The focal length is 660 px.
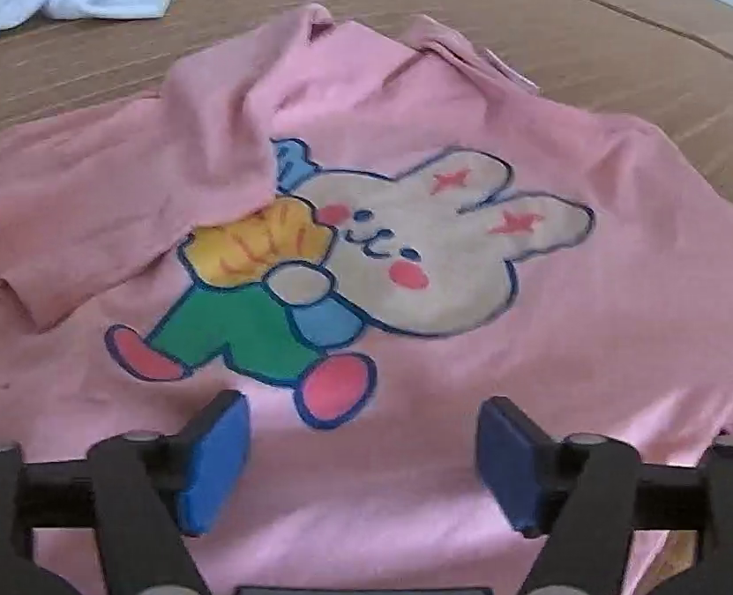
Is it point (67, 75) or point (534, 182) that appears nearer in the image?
point (534, 182)

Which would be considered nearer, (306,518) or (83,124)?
(306,518)

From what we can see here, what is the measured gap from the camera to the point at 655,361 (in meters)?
0.209

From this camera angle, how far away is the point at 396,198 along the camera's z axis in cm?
27.4

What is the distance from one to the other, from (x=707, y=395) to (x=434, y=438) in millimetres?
94

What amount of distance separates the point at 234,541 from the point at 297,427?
0.135 feet

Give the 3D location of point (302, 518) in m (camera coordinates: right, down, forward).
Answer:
(-0.016, 0.056, 0.160)

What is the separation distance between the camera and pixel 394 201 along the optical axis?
27.2 cm

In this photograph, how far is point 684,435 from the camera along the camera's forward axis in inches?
7.21

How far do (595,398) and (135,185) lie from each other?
0.198 m

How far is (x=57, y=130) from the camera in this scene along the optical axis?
308 mm

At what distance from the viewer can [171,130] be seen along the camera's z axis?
11.92 inches

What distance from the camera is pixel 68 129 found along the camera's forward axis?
30.9 cm

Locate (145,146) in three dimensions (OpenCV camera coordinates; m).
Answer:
(-0.103, -0.069, 0.289)

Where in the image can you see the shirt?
[546,406]

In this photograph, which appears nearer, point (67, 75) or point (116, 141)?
point (116, 141)

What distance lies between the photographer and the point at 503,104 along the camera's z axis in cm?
32.7

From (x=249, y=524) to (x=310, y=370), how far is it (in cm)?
5.6
